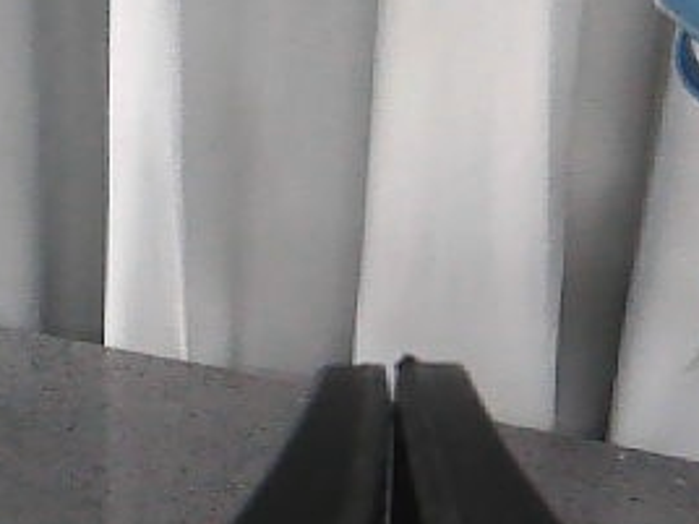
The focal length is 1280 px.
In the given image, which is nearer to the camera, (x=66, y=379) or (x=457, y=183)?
(x=457, y=183)

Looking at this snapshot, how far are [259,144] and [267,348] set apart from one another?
11.7cm

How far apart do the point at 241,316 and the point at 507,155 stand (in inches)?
7.29

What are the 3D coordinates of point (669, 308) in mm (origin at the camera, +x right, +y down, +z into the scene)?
(150, 22, 605)

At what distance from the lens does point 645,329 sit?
2.029 ft

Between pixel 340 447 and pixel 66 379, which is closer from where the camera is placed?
pixel 340 447

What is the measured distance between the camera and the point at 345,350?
691 mm

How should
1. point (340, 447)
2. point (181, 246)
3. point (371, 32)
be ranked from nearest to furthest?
point (340, 447) → point (371, 32) → point (181, 246)

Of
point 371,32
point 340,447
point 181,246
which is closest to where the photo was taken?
point 340,447

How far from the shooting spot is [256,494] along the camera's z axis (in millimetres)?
96

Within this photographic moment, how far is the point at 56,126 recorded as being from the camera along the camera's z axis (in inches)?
27.13

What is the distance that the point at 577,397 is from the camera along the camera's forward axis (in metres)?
0.660

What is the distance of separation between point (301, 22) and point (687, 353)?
0.242 meters

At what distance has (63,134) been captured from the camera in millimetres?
690

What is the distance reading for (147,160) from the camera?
2.093ft

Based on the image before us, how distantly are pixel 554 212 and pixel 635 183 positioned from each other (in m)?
0.048

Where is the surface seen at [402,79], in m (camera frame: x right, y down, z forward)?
(0.025, -0.085, 0.594)

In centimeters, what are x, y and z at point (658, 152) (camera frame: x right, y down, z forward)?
(14.2, -5.0, 58.4)

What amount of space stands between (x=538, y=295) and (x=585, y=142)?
0.252ft

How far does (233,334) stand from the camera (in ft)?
2.285

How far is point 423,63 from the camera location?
58.5 cm

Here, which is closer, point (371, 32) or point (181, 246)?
point (371, 32)
